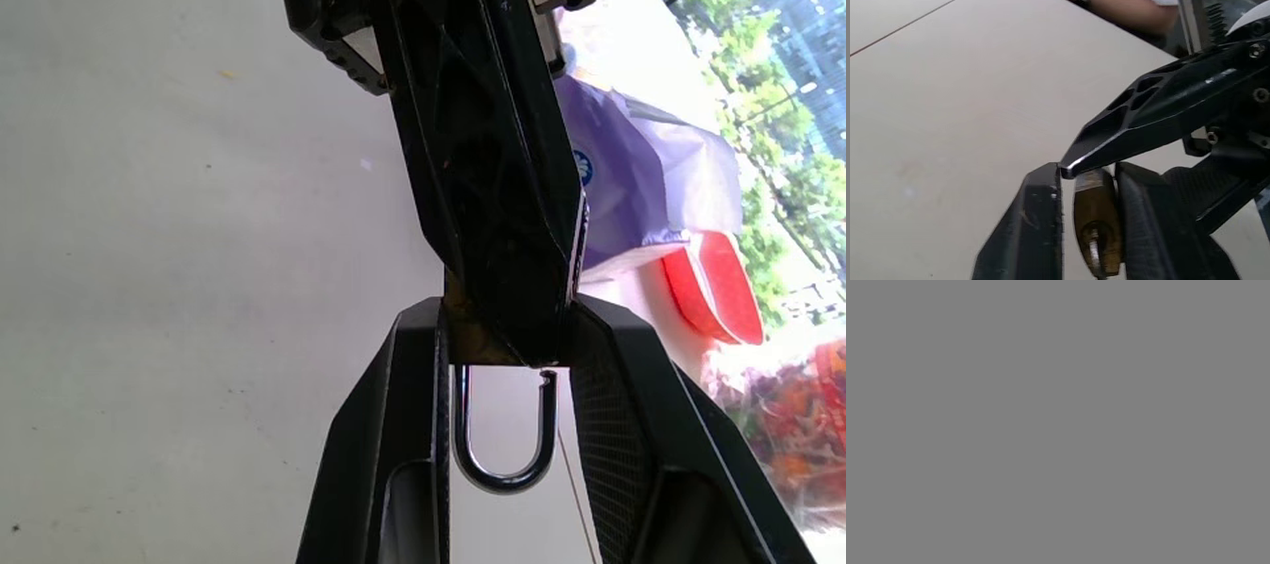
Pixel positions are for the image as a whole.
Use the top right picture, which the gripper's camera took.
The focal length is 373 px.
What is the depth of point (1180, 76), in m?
0.111
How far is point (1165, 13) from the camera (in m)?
0.797
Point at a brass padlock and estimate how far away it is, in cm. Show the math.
Location: (1096, 213)
Edges: (1089, 173), (1106, 276)
Apparent size = √((1106 − 1089)² + (276 − 173)²) = 104 px
Actual size ≈ 2.5 cm
Depth = focal length × actual size / apparent size = 373 × 2.5 / 104 = 9.0 cm
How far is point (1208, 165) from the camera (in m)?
0.134
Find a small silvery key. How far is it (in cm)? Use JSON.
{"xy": [1101, 272], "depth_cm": 8.4}
